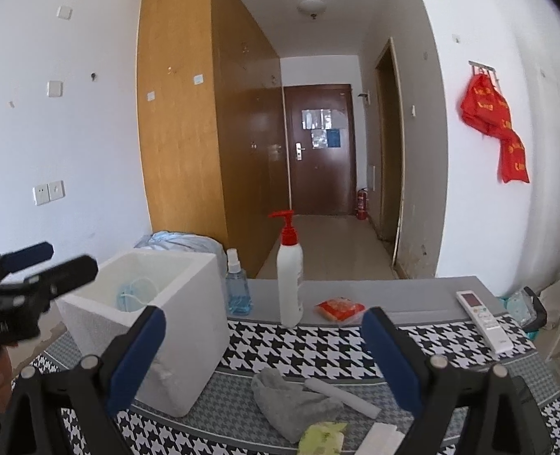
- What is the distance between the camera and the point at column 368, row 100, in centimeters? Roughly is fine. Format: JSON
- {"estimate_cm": 295}
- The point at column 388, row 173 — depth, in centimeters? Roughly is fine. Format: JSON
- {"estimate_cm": 254}
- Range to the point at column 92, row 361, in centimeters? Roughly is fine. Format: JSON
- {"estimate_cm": 6}
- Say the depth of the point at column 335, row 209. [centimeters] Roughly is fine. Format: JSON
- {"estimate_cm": 388}
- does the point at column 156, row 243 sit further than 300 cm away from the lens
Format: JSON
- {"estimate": false}
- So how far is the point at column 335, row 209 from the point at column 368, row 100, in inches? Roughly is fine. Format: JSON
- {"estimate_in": 68}
